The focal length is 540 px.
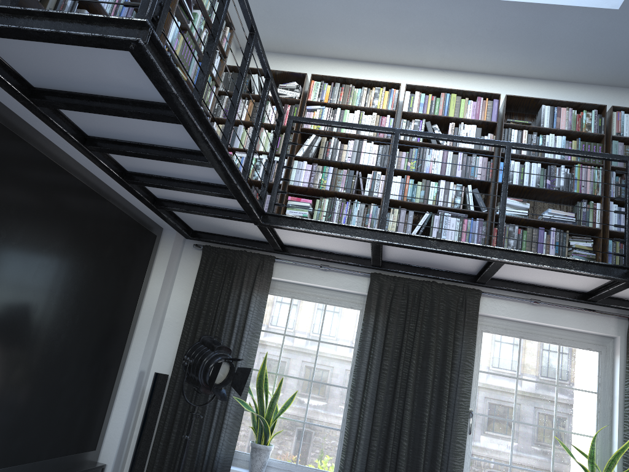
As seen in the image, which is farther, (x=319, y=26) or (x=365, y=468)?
(x=319, y=26)

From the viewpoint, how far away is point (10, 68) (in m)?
2.54

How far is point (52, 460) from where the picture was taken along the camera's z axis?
12.1ft

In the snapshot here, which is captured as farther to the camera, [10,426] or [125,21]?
[10,426]

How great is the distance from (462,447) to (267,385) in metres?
1.64

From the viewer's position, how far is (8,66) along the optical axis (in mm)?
2524

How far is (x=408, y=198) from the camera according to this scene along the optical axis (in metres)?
4.73

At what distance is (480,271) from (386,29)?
7.61ft

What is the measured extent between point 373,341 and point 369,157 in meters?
1.61

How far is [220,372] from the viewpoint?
4.02 m

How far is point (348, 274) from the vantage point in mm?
4840

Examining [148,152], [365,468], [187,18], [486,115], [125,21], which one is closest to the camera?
[125,21]

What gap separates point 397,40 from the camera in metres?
5.08

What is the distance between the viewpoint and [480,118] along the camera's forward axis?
489 cm

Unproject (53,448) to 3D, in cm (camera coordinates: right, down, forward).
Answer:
(-176, 158, 368)

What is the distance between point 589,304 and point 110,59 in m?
4.12

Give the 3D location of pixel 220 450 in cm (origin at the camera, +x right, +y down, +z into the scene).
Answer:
(-77, 192, 443)

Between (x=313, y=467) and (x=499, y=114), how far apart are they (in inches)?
140

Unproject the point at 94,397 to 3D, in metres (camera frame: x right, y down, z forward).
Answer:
(-1.66, 1.39, 4.12)

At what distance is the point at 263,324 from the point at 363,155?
1.77m

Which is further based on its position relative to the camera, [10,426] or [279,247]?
[279,247]

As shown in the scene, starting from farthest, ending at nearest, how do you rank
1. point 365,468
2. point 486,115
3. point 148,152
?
point 486,115, point 365,468, point 148,152

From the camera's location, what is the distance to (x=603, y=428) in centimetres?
410
